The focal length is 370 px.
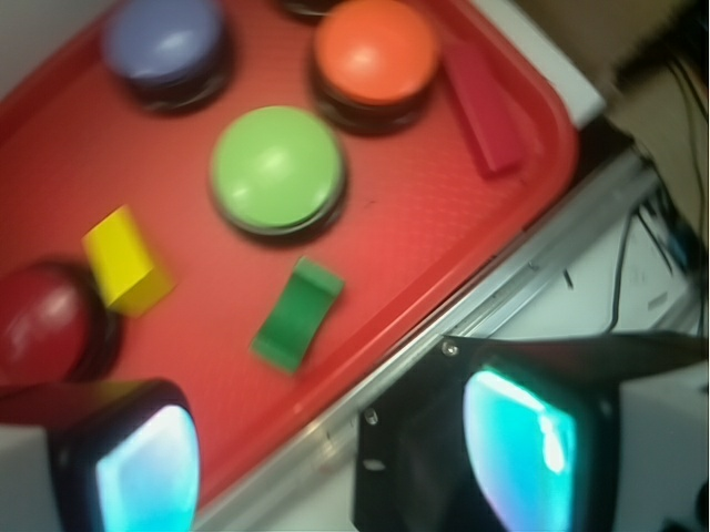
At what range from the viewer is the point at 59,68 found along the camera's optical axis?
242 millimetres

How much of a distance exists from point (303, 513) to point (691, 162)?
372 mm

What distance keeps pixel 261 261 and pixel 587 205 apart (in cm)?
21.7

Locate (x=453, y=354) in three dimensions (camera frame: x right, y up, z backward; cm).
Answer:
(6.7, -4.8, -21.1)

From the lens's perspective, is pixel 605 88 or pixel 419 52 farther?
pixel 605 88

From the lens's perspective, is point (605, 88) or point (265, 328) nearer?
point (265, 328)

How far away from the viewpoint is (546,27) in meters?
0.260

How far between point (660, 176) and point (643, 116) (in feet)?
0.150

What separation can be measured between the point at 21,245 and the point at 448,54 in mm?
318

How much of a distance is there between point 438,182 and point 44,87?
290 mm

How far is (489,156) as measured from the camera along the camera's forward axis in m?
0.231

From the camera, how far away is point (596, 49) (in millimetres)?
246

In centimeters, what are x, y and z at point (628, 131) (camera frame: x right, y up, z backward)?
(20.8, 10.0, -24.2)

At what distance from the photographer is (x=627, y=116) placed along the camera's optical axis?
9.65 inches

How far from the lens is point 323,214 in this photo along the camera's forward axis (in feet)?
0.708

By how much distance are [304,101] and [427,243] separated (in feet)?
0.419

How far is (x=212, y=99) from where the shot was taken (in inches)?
9.71

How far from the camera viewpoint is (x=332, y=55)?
0.212 meters

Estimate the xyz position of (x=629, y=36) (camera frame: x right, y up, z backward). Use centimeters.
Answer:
(20.5, 16.5, -22.7)

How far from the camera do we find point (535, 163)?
248 mm
